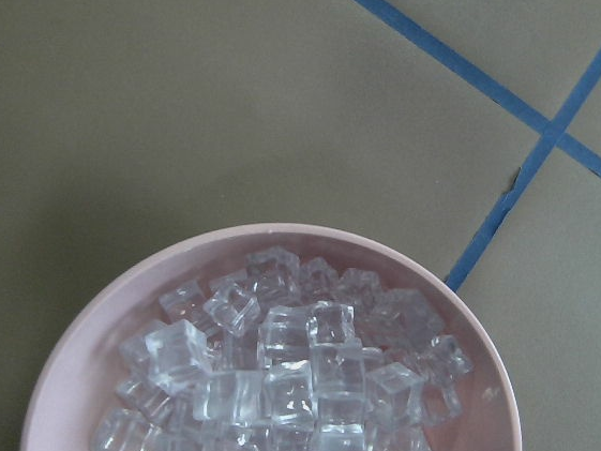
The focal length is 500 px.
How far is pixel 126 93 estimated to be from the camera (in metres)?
0.28

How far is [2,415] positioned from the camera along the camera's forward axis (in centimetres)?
28.9

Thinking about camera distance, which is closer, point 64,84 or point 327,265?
point 327,265

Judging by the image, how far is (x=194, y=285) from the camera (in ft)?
0.82

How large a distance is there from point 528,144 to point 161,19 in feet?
0.74

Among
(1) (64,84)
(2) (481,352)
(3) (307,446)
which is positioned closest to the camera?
(2) (481,352)

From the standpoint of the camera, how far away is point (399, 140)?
0.957 ft

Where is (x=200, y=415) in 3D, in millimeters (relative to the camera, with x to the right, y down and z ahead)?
(-45, 86, 224)

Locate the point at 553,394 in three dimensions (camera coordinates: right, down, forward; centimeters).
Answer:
(15.9, 10.7, 30.6)

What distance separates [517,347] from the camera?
0.30 meters

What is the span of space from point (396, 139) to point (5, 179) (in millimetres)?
223

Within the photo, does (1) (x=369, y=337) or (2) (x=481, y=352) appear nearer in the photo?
(2) (x=481, y=352)

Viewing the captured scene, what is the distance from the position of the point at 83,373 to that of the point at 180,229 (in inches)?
3.78

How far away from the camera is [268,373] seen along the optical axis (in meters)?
0.23

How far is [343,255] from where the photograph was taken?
9.23 inches

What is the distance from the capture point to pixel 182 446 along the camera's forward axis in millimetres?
242

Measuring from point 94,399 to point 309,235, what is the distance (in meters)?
0.14

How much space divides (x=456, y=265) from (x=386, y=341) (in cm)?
8.8

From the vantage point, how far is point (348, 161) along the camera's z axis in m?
0.29

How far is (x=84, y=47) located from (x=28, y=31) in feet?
0.10

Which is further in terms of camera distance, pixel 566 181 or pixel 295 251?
pixel 566 181

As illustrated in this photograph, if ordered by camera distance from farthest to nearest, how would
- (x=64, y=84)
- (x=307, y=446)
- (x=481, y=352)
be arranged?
(x=64, y=84), (x=307, y=446), (x=481, y=352)

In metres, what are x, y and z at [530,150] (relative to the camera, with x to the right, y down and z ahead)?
(0.139, -0.045, 0.296)
